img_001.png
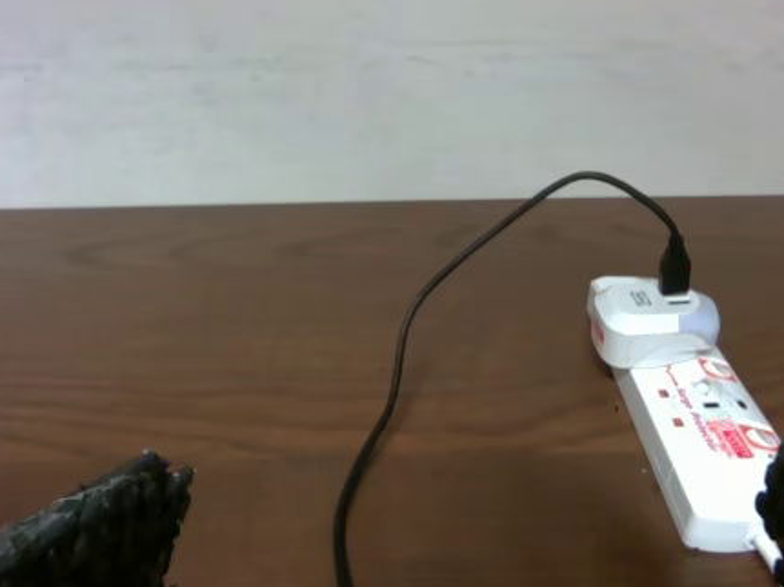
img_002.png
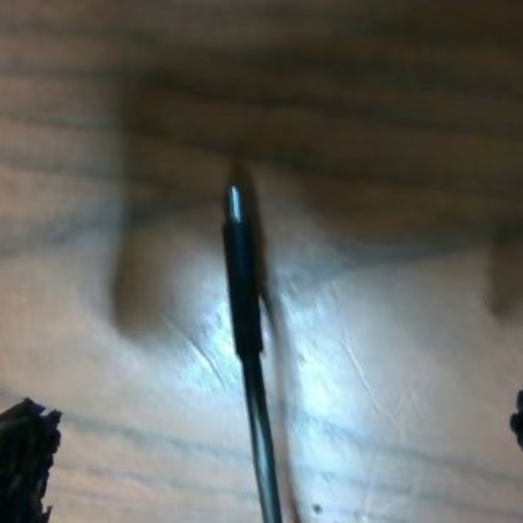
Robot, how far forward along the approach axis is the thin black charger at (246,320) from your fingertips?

Around 0.025 metres forward.

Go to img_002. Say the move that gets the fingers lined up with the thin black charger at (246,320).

The offset is 0.005 metres to the left and 0.011 metres up.

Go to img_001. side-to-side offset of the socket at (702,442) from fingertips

It comes to 0.123 metres to the right.

